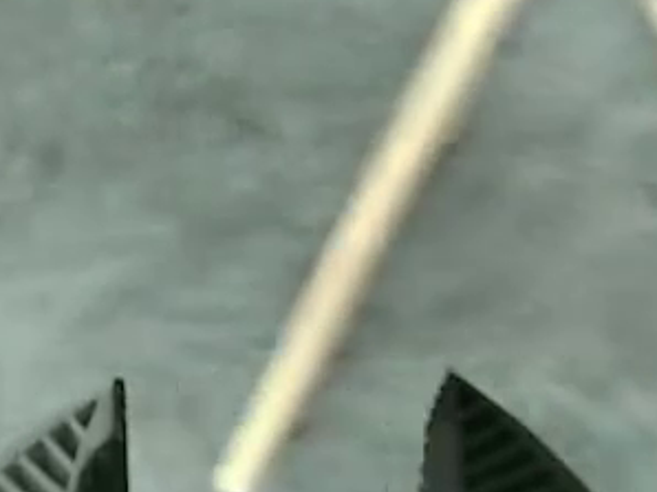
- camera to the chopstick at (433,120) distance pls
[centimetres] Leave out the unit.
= 14.8
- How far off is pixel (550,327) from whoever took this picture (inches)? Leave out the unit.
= 6.0
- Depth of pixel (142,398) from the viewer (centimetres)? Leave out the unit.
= 15.5
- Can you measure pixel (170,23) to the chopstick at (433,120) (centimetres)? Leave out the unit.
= 4.1
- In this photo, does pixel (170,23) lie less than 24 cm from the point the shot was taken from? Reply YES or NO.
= YES.
